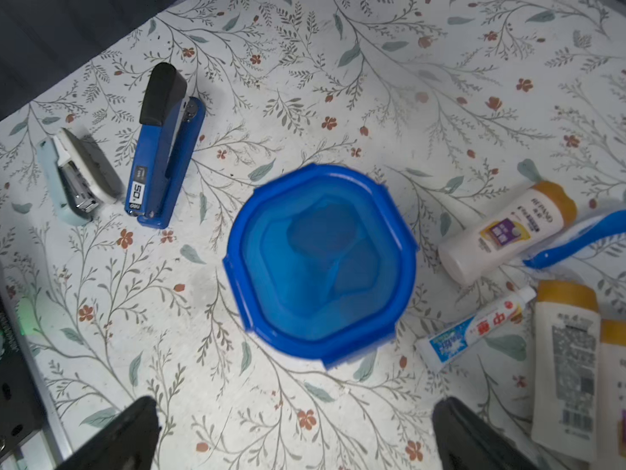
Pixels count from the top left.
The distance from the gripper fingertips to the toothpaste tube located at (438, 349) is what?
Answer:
18.7 centimeters
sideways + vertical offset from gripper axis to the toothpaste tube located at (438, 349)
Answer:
right by 11.5 centimeters, down by 8.9 centimeters
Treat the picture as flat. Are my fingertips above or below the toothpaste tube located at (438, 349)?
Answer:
below
